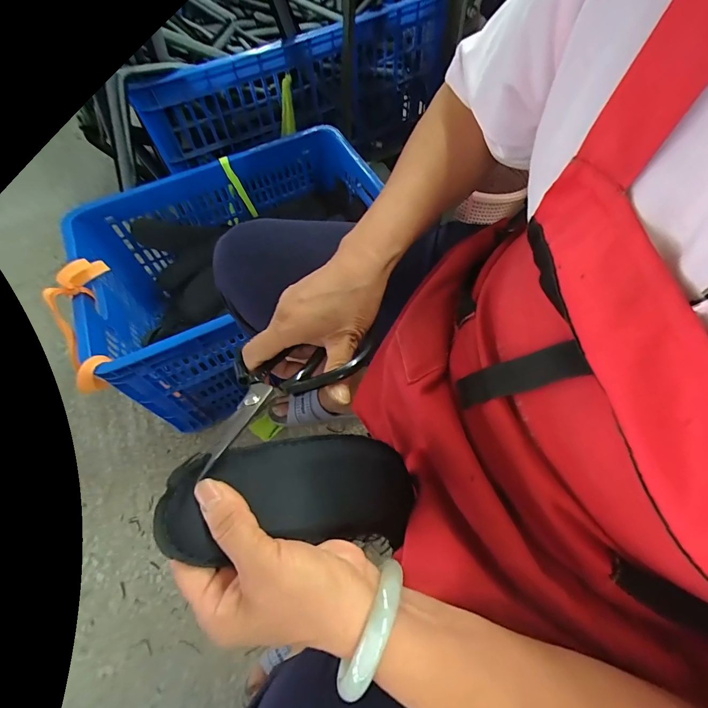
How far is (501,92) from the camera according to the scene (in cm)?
26.9

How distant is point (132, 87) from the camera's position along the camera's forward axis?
2.369ft

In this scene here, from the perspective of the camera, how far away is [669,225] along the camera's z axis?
0.173 metres

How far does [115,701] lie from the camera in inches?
24.02

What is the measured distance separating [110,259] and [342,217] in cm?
50.5

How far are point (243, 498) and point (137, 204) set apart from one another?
0.765m

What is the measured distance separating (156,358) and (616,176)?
598 mm

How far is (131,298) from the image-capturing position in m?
0.824

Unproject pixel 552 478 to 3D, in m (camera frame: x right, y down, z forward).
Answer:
(0.131, 0.082, 0.250)

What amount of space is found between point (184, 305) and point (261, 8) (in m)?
0.918

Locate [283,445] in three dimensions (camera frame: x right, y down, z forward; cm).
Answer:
(-4.7, 6.1, 25.2)

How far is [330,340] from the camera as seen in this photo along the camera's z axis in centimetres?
30.0

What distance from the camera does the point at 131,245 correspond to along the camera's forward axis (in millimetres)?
817

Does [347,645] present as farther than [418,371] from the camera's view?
No

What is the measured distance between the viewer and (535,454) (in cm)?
25.7

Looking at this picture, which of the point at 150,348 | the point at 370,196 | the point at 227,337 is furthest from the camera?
the point at 370,196

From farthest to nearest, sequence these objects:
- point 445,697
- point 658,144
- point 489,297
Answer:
point 489,297, point 445,697, point 658,144

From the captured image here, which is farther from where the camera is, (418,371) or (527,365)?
(418,371)

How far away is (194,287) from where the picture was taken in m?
0.721

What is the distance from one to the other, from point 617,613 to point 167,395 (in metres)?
0.679

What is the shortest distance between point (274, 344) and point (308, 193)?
70.2 centimetres

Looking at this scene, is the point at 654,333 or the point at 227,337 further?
the point at 227,337

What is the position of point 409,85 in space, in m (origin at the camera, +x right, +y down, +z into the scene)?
(0.166, -0.806, 1.135)
